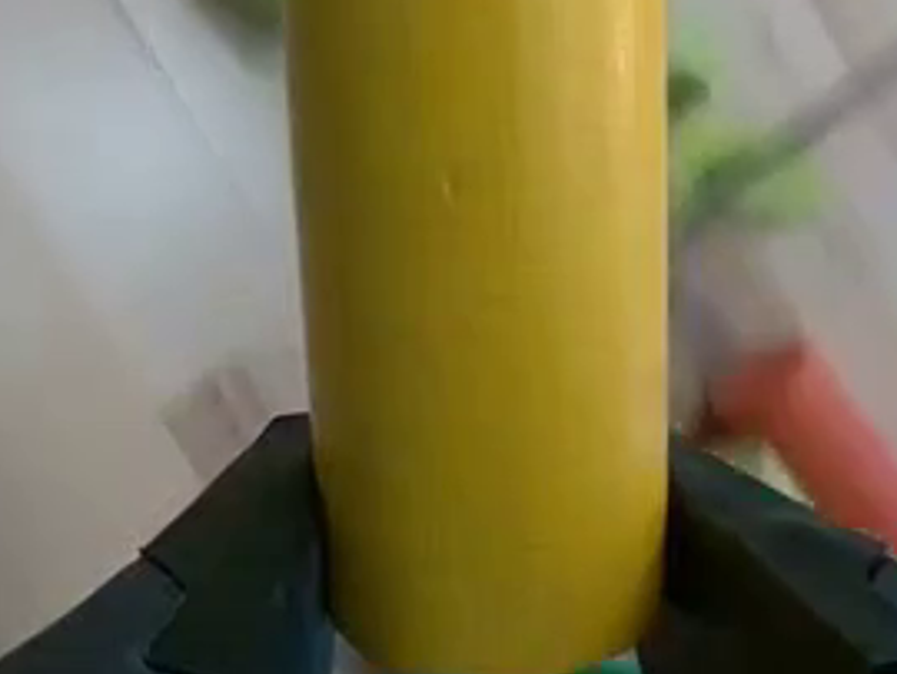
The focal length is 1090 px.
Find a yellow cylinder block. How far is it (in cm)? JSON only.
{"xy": [486, 227], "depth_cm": 7.7}
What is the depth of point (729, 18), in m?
0.326
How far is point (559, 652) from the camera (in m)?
0.083
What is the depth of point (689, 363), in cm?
30.0
